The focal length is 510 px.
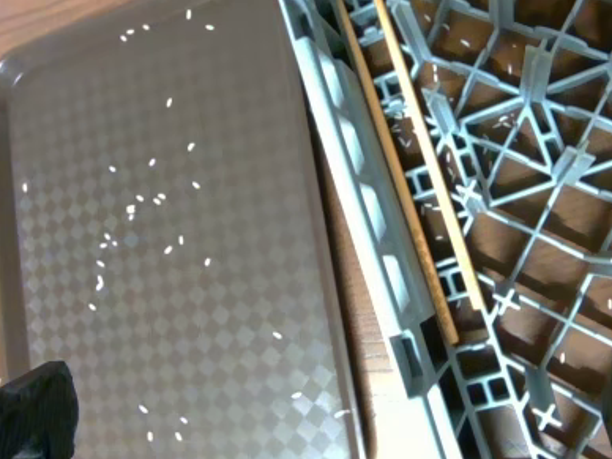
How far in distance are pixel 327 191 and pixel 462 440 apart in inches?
7.10

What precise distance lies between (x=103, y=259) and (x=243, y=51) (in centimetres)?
20.2

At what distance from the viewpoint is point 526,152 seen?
0.30m

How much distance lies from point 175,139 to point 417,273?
22.2 centimetres

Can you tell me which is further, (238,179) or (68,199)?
(68,199)

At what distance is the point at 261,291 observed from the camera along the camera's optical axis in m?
0.38

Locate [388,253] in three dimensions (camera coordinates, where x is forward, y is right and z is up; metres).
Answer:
(0.264, 0.043, -0.012)

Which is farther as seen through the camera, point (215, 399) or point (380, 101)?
point (215, 399)

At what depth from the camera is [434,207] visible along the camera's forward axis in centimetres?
32.0

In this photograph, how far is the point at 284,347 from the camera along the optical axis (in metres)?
0.37

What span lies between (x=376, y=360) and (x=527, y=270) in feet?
0.38

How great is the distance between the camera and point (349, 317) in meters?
0.35

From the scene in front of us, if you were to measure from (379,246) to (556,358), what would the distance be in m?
0.14

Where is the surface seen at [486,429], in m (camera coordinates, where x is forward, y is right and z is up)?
(0.312, 0.112, -0.124)

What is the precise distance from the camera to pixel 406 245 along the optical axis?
297 mm

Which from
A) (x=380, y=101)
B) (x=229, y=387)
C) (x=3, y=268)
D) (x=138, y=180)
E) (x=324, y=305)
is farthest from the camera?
(x=3, y=268)

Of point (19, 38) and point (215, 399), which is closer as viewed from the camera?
point (215, 399)

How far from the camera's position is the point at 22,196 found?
18.32 inches

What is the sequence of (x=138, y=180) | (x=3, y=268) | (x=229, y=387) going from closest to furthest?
(x=229, y=387), (x=138, y=180), (x=3, y=268)

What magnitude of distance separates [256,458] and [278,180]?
0.652 feet

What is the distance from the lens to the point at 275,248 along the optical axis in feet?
1.22

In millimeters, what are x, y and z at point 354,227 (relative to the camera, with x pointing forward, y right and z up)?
(250, 24, 1)

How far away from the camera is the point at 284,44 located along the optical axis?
0.38 m
